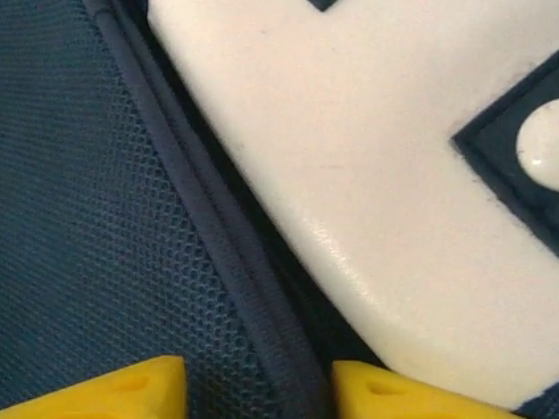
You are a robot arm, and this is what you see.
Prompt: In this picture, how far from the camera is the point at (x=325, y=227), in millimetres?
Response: ~90 mm

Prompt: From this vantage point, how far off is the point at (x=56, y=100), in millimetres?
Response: ~126 mm

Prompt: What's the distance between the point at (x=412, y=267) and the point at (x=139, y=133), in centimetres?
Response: ~6.0 cm

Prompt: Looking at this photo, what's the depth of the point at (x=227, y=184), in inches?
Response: ~4.0 in

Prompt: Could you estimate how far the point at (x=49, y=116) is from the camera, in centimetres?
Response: ~12.7 cm

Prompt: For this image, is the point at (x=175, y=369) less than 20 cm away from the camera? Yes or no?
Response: yes

